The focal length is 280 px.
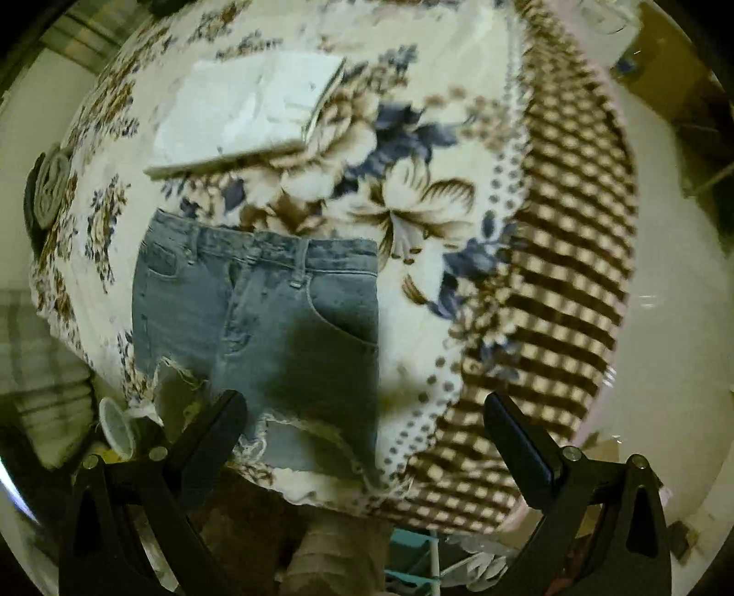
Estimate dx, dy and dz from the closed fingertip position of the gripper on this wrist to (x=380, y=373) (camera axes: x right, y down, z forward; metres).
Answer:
(0.015, 0.027, 0.154)

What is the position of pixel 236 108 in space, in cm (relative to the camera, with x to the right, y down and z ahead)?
(-17.6, -27.9, 28.3)

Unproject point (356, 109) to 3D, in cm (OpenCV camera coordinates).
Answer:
(-1.0, -24.3, 27.7)

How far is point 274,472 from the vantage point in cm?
34.0

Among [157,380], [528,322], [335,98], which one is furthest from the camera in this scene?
[157,380]

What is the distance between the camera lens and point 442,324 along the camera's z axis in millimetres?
270

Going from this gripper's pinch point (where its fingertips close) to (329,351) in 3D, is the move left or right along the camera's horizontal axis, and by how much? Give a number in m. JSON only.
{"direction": "left", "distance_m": 0.038}

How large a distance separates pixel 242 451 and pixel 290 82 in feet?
1.695

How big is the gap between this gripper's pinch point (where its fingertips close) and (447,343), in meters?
0.161

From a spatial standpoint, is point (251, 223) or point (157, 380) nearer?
point (251, 223)

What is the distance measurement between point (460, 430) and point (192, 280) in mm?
379

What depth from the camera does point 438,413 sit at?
10.81 inches

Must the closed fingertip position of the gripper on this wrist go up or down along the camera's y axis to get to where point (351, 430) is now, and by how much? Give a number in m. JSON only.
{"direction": "down", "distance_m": 0.096}

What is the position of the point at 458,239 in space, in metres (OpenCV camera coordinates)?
(0.090, -0.070, 0.259)

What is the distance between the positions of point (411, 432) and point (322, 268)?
7.73 inches

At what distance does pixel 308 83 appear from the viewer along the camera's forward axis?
271 millimetres

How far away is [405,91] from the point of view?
262mm

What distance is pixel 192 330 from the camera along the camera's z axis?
339 millimetres

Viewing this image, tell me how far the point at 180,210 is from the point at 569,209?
1.658 ft

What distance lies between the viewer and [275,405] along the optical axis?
0.313 metres

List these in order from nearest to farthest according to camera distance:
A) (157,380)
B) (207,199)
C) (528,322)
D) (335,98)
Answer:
(528,322)
(335,98)
(207,199)
(157,380)

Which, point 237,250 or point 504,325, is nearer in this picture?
point 504,325

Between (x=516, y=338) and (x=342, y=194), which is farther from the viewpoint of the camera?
(x=342, y=194)

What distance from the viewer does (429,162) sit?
0.260 meters

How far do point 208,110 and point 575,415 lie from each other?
637 millimetres

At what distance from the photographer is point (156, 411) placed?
387 millimetres

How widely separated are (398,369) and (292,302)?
0.130 meters
